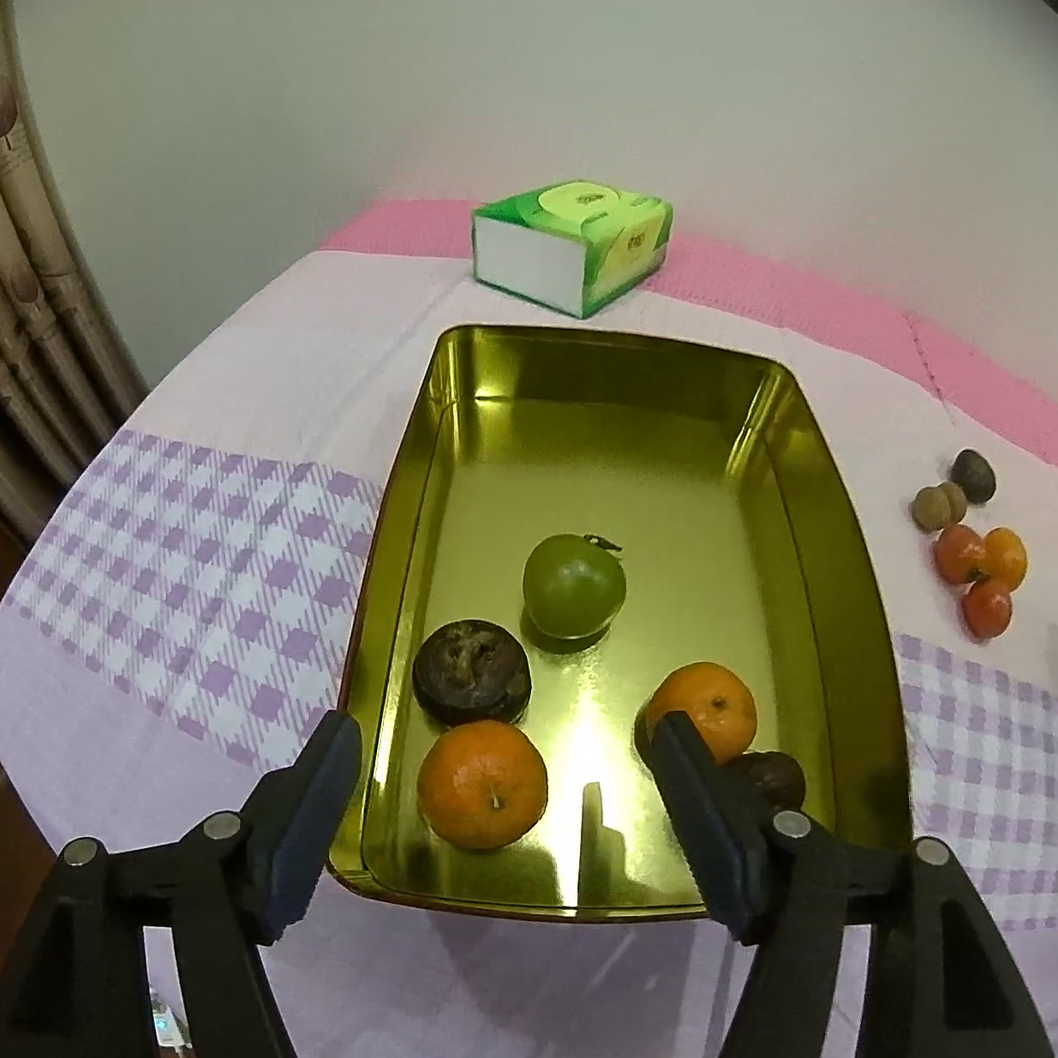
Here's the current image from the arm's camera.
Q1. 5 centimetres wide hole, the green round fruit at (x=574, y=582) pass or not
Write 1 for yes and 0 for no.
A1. 1

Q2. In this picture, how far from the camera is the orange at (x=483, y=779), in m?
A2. 0.14 metres.

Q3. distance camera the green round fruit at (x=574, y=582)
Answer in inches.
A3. 7 inches.

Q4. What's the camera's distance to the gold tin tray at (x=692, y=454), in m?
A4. 0.25 metres.

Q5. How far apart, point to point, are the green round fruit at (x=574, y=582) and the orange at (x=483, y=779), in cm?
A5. 7 centimetres.

